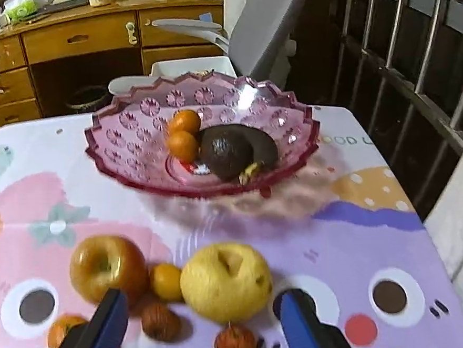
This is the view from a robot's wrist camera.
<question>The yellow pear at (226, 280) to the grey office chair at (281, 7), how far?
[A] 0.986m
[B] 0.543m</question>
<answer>[B] 0.543m</answer>
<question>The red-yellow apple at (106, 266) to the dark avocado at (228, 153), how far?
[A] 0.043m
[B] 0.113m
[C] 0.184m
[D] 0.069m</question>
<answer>[C] 0.184m</answer>
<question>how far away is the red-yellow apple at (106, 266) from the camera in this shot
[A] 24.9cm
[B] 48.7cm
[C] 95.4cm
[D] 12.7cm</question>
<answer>[A] 24.9cm</answer>
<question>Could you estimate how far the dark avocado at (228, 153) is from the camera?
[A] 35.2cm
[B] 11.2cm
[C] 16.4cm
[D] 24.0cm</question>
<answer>[A] 35.2cm</answer>
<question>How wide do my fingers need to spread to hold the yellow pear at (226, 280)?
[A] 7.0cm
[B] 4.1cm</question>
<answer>[A] 7.0cm</answer>
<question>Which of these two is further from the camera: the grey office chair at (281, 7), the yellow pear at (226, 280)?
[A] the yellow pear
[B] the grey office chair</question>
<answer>[B] the grey office chair</answer>
